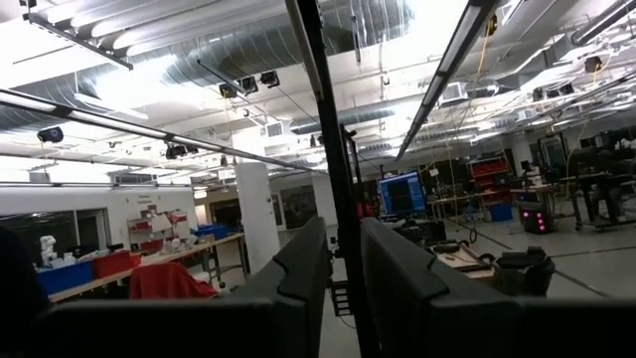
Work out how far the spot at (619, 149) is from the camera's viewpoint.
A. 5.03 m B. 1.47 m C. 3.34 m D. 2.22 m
A. 5.03 m
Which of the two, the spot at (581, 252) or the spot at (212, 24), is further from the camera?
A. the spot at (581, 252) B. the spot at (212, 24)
A. the spot at (581, 252)
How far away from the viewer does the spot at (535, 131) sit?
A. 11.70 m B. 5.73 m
B. 5.73 m
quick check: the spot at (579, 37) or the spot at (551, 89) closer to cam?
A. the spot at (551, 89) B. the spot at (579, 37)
B. the spot at (579, 37)
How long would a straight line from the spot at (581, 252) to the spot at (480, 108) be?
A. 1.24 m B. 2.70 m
B. 2.70 m
